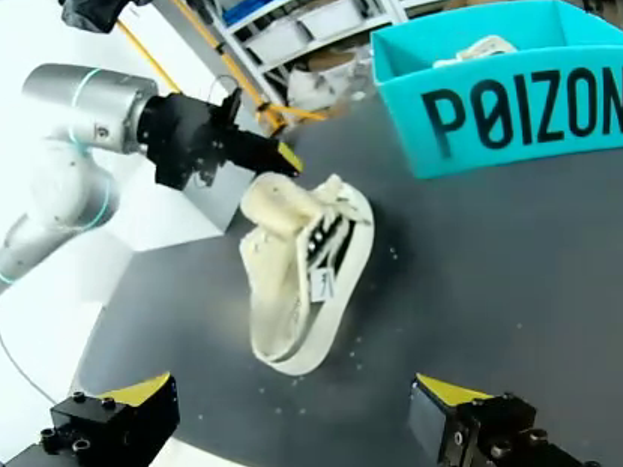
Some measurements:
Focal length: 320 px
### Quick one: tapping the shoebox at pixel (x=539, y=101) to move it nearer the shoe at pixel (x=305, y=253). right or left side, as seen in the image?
right

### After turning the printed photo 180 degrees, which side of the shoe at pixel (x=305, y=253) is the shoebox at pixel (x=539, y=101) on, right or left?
left

